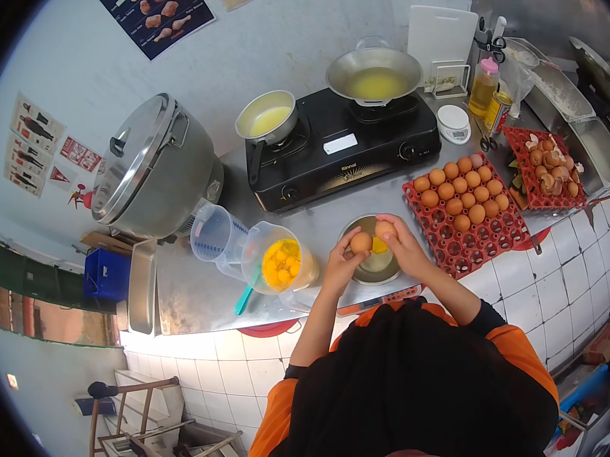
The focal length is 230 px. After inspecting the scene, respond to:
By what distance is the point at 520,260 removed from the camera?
1006 mm

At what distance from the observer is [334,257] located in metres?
0.465

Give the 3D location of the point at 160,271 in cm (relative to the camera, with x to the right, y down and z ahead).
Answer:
(-65.5, 19.3, 89.4)

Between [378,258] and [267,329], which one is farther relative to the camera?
[267,329]

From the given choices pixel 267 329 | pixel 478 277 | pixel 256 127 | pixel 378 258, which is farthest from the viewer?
pixel 478 277

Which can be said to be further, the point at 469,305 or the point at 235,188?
the point at 235,188

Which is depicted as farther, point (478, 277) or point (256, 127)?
point (478, 277)

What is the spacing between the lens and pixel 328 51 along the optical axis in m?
0.736

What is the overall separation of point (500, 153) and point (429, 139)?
0.289 metres

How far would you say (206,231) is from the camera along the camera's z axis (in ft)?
2.278

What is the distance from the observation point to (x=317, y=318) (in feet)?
1.404

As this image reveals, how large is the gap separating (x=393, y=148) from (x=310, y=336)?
525 millimetres

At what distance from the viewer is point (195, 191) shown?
2.311 feet

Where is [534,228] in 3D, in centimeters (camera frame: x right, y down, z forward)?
(64.3, 0.3, 42.0)

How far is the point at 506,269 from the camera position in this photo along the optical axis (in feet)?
3.442

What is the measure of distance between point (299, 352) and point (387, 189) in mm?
661

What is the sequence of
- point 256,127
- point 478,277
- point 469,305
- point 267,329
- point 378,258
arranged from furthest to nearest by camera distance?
1. point 478,277
2. point 267,329
3. point 256,127
4. point 378,258
5. point 469,305

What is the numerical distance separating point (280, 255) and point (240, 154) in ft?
1.639

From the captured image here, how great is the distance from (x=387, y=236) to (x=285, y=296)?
238 mm

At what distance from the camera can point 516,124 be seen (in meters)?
0.523

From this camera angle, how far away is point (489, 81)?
431 mm

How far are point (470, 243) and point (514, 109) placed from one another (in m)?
0.583

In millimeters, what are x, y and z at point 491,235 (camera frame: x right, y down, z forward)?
(461, 19, 447)
